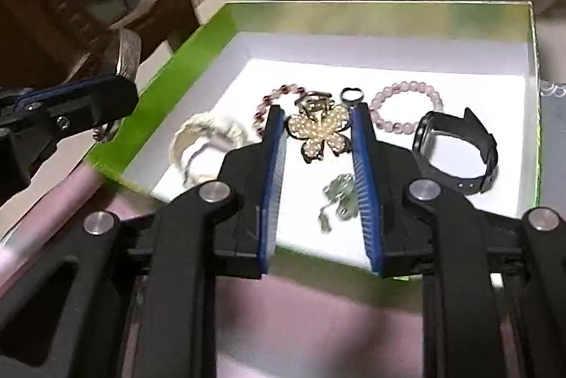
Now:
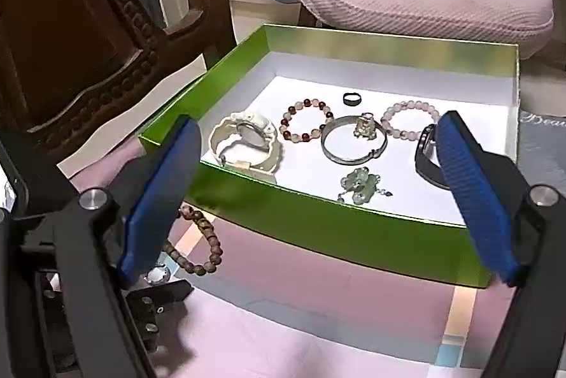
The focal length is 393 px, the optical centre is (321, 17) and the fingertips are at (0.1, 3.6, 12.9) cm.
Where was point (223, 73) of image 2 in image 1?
[183, 66]
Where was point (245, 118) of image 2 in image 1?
[207, 121]
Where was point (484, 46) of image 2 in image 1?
[490, 6]
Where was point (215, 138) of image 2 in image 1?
[179, 145]
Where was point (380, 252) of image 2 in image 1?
[364, 285]
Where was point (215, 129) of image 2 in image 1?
[177, 136]
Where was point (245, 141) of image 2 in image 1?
[214, 144]
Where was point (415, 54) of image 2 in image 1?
[409, 22]
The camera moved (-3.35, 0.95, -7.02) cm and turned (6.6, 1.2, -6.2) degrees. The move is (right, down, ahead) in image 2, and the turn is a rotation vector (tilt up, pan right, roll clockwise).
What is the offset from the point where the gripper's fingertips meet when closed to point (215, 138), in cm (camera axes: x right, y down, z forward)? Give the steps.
Match in image 1: (179, 145)
Lens distortion: too large to triangulate
Depth ≈ 34.4 cm
Right of the camera ≈ -9.9 cm
Down from the camera ≈ 11.3 cm
Offset = (right, down, depth) - fingertips = (-9.9, 11.3, 34.4) - (0.1, 3.6, 12.9) = (-10.0, 7.7, 21.5) cm
If I closed now, would that point be between the fingertips? no
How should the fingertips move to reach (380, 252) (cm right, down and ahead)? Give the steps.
Match in image 1: (364, 285)
Lens distortion: too large to triangulate
Depth ≈ 21.5 cm
Right of the camera ≈ 3.7 cm
Down from the camera ≈ 14.9 cm
Offset = (right, down, depth) - fingertips = (3.7, 14.9, 21.5) - (0.1, 3.6, 12.9) = (3.6, 11.3, 8.6) cm
If I closed now, would that point be between the fingertips? no
